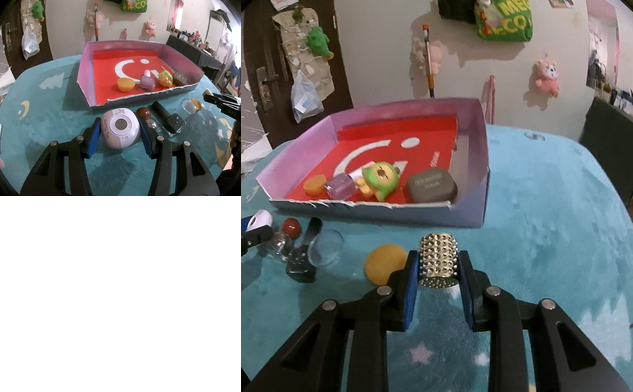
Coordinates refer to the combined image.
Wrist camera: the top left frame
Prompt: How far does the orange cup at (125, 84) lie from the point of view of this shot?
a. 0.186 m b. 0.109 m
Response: a

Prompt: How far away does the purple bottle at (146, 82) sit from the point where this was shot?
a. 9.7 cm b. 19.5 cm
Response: b

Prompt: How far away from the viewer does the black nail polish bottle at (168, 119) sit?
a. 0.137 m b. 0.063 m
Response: a

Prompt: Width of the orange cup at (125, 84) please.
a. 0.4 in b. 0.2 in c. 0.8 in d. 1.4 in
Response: d

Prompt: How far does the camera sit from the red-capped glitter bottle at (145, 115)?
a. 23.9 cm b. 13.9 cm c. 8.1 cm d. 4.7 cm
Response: b

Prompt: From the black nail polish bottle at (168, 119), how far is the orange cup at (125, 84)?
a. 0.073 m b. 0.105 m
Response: b

